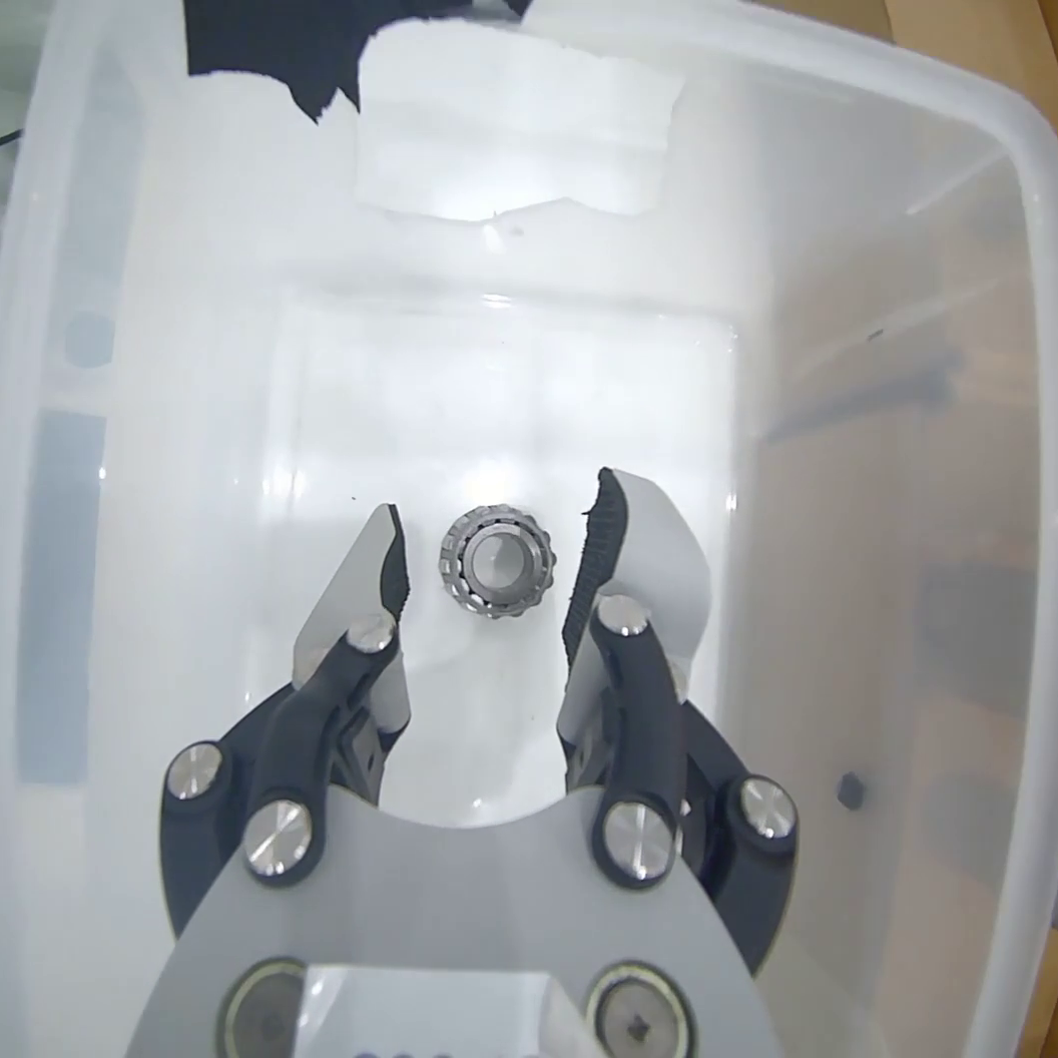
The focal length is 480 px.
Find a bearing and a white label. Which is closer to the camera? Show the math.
Bearing: at (496, 566), depth ≈ 15.6 cm
White label: at (516, 130), depth ≈ 10.3 cm
Depths: 10.3 < 15.6
Closer: white label
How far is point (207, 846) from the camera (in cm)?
6.1
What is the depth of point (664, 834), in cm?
5.5
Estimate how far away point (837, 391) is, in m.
0.135
